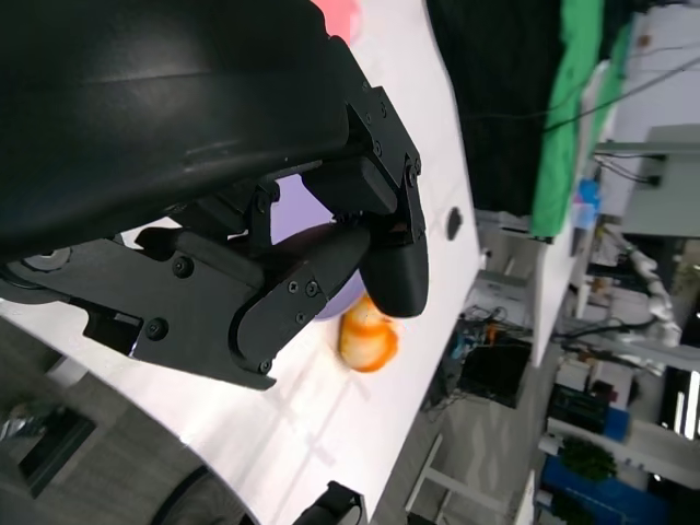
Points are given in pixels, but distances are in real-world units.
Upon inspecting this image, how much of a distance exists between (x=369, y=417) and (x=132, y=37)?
61.6 cm

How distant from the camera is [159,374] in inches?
12.18

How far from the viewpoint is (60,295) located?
0.232ft

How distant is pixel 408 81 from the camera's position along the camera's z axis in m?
0.531

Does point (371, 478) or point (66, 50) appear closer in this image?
point (66, 50)

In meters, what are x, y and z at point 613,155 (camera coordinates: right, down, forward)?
(0.895, -0.372, 1.497)

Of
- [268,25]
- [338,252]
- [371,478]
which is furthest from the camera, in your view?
[371,478]

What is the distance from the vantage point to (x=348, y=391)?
0.554 m

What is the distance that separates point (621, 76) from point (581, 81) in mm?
654

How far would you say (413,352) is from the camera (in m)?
0.715

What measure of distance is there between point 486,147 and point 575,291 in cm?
240.1

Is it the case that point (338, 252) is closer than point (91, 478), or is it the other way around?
point (338, 252)

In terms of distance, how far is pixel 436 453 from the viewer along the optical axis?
313.7cm

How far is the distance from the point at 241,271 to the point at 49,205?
0.045m

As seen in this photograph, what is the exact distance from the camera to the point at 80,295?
7.0 cm

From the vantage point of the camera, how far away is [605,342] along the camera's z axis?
238.8 cm

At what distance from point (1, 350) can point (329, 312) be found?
0.788 m

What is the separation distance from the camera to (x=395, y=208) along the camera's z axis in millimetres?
138

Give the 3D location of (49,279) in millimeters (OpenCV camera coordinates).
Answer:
(-47, 3, 66)

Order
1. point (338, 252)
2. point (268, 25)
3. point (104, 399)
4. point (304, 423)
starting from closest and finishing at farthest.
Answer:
point (268, 25), point (338, 252), point (304, 423), point (104, 399)

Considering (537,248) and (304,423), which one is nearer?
(304,423)

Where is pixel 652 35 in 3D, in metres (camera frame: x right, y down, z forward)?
(1.085, -0.832, 1.571)
